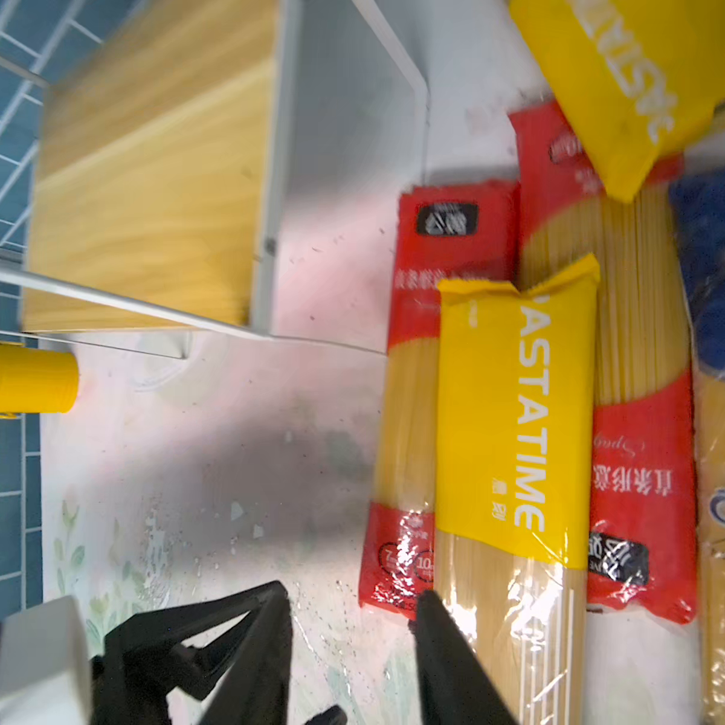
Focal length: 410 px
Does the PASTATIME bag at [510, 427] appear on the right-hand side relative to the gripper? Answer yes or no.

yes

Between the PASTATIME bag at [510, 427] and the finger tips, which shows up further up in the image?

the PASTATIME bag at [510, 427]

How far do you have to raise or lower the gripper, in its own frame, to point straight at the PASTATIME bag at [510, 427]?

4.3 centimetres down

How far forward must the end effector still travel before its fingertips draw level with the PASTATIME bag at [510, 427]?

13.4 centimetres

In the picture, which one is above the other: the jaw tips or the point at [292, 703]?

the jaw tips

